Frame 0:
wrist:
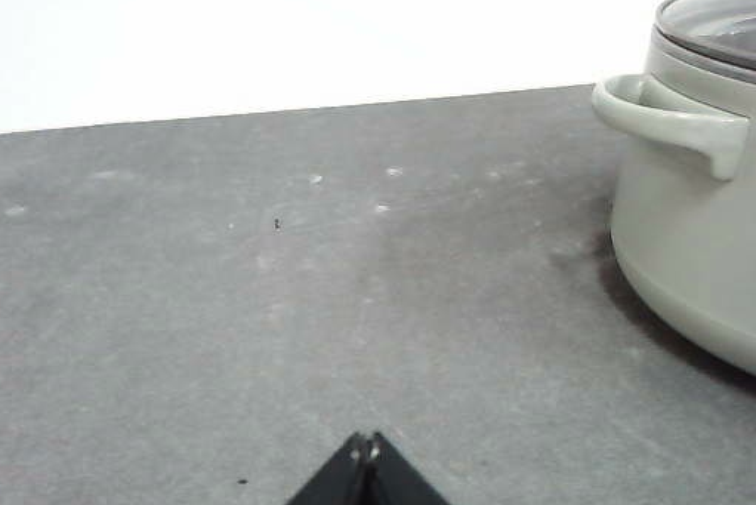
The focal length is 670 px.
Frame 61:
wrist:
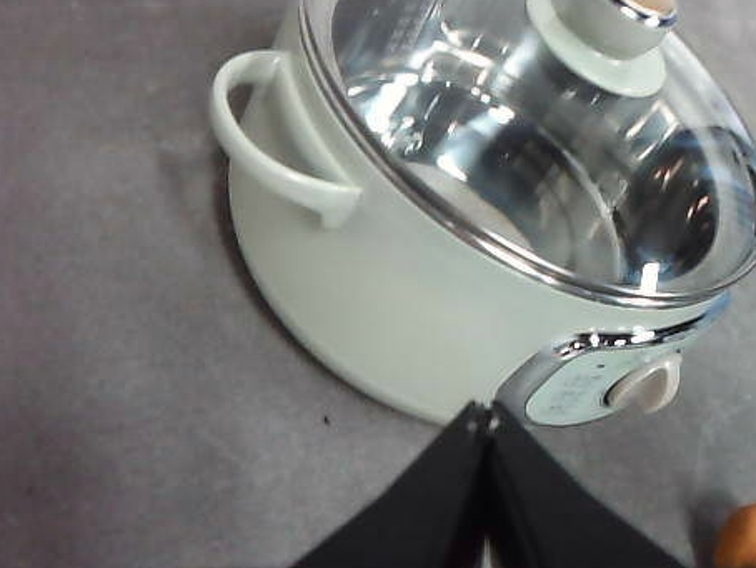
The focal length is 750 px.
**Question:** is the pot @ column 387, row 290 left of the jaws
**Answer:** Yes

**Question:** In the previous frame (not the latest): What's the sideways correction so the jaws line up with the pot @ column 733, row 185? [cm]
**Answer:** Right by 14.4 cm

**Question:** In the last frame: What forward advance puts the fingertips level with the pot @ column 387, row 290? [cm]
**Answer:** About 16.0 cm

